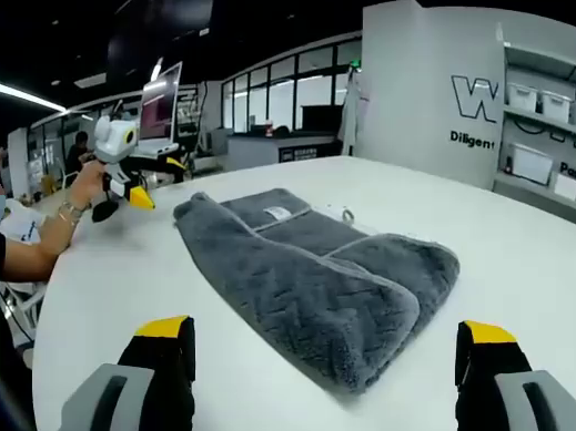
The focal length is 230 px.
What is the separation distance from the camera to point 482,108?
1.575m

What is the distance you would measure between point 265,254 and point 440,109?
2619 mm

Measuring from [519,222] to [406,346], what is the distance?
546 mm

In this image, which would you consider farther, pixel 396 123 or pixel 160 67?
pixel 160 67

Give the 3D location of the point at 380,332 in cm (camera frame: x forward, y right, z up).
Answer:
(15.4, 6.8, -9.1)

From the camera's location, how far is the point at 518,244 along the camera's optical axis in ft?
0.951

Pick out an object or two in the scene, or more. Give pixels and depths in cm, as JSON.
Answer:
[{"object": "towel", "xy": [307, 273], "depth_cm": 22.1}, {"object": "small white slip", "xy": [341, 214], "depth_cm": 45.1}]

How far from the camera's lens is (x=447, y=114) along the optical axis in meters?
1.894

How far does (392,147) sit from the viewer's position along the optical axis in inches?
96.45

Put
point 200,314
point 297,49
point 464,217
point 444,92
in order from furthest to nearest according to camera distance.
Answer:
point 297,49 > point 444,92 > point 464,217 > point 200,314

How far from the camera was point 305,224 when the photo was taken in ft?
1.331

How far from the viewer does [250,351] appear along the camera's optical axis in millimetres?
173

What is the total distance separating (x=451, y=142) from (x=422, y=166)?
1.468ft

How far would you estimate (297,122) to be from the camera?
439.6 cm

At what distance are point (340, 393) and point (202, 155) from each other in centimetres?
514.2

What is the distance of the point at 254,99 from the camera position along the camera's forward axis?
17.540 feet

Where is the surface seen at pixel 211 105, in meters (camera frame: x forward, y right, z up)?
(6.094, -2.324, 3.170)

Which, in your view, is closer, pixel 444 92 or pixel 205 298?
pixel 205 298
